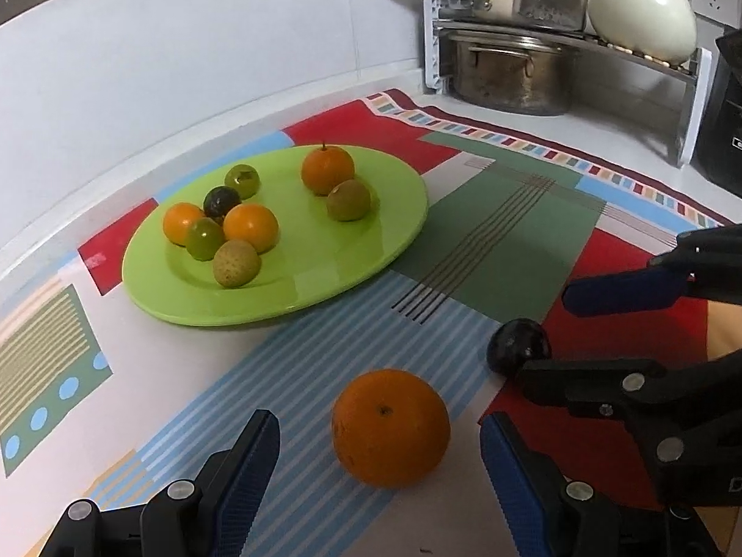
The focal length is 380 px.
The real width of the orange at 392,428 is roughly 4cm.
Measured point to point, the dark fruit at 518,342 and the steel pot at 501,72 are 44cm apart.
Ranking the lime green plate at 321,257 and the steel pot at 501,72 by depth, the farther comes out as the steel pot.
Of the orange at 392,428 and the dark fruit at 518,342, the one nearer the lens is the orange.
